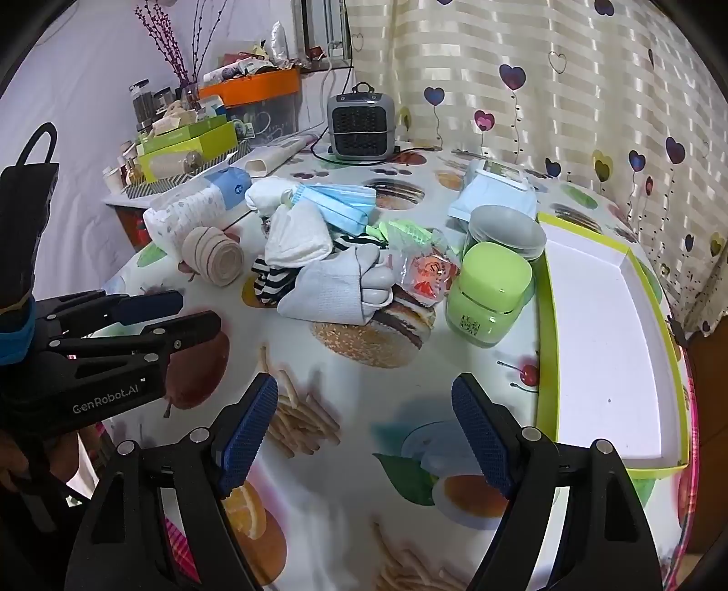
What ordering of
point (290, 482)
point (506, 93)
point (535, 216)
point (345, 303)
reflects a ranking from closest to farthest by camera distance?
point (290, 482), point (345, 303), point (535, 216), point (506, 93)

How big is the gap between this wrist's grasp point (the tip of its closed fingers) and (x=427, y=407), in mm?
63

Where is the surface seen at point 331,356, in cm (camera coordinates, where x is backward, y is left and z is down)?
(-19.7, 2.2, 3.7)

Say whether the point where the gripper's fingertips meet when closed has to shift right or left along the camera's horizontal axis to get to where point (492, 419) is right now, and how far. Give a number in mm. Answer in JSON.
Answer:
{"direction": "right", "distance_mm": 40}

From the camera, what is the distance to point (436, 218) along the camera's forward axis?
0.317 meters

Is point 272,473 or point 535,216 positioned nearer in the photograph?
point 272,473

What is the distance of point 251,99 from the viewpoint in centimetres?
53.1

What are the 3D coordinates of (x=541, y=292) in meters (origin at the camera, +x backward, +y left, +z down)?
(-0.210, -0.157, -0.011)

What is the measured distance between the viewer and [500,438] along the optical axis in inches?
2.70

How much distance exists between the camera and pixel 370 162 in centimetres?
46.8

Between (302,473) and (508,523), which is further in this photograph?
(302,473)

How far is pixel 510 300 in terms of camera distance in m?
0.155

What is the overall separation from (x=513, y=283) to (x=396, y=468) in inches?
5.19

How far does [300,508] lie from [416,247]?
207 millimetres

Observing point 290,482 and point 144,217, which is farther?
point 144,217

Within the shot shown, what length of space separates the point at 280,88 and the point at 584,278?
2.567 feet

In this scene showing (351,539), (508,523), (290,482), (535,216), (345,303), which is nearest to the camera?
(508,523)

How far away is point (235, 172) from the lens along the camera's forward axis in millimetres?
313

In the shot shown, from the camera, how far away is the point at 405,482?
0.443 feet

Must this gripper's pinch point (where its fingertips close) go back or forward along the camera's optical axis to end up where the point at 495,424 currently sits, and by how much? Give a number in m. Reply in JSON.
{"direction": "back", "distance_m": 0.055}

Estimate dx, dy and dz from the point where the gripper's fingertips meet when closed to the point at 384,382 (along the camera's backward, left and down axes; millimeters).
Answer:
(-52, -14, 15)

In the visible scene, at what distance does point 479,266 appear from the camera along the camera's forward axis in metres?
0.166

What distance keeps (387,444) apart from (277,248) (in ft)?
0.480

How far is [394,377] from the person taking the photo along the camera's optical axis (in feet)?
0.602

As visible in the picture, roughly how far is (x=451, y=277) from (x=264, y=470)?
19.0 cm

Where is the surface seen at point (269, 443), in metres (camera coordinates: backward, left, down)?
(-0.153, 0.058, 0.086)

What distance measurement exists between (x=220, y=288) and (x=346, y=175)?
0.932 ft
